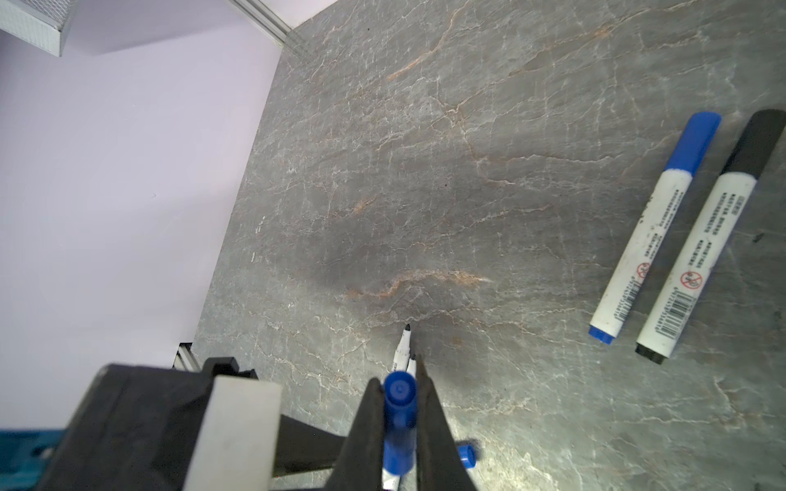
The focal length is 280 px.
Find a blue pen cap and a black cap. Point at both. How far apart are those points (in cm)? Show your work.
Blue pen cap: at (692, 147), depth ≈ 15.9 cm
Black cap: at (642, 350), depth ≈ 15.4 cm
Difference in the image plane ≈ 11.3 cm
Depth difference = 15.9 − 15.4 = 0.5 cm
Distance = √(difference in the image plane² + depth difference²) = √(11.3² + 0.5²) = 11.3 cm
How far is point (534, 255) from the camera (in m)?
0.209
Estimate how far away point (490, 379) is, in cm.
20.8
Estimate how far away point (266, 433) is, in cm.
7.8
